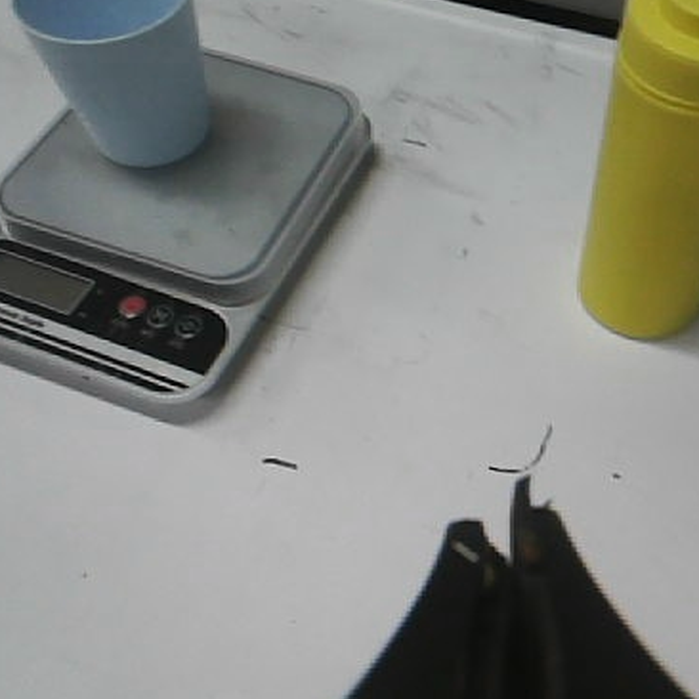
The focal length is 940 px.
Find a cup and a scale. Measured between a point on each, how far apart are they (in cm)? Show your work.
Cup: pixel (102, 4), depth ≈ 44.3 cm
Scale: pixel (119, 281), depth ≈ 43.9 cm
Offset in the image plane ≈ 13.0 cm
Depth offset = 44.3 - 43.9 = 0.4 cm
Total distance = √(offset in the image plane² + depth offset²) = √(13.0² + 0.4²) = 13.0 cm
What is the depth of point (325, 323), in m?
0.458
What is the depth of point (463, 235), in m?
0.498
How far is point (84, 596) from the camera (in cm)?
37.3
